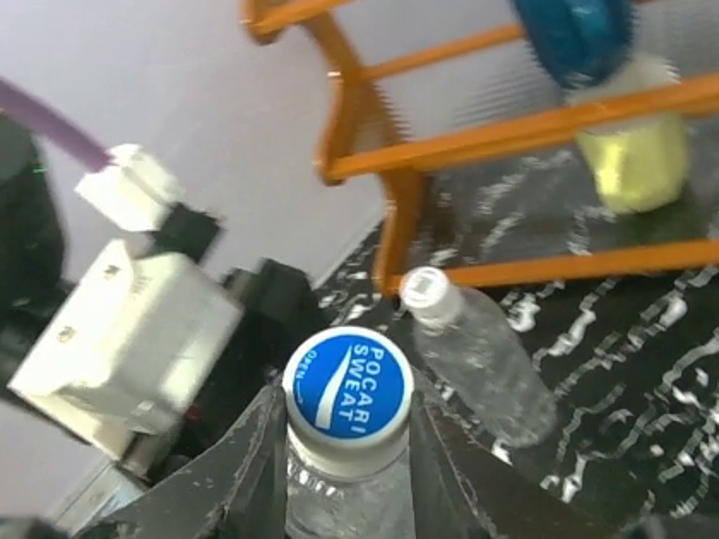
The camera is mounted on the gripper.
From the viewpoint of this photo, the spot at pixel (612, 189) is 520 millimeters away.
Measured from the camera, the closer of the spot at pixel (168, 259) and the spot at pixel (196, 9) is the spot at pixel (168, 259).
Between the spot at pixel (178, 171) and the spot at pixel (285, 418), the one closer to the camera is the spot at pixel (285, 418).
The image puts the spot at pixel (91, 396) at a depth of 158 millimeters.
